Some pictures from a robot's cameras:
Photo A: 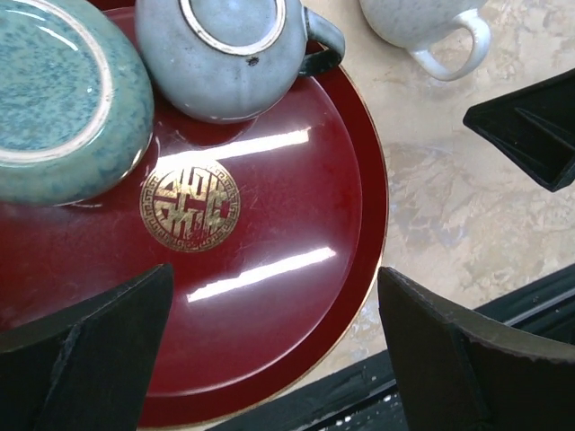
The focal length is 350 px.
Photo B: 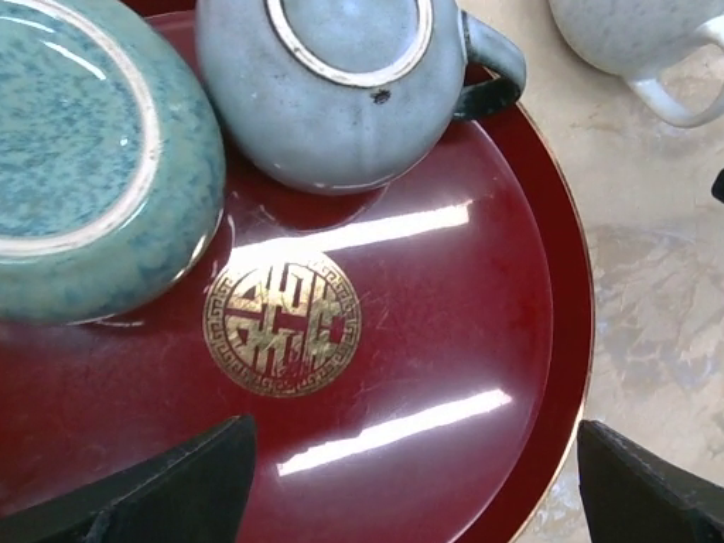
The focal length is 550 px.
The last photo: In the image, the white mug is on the right.
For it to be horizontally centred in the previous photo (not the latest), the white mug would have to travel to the left.
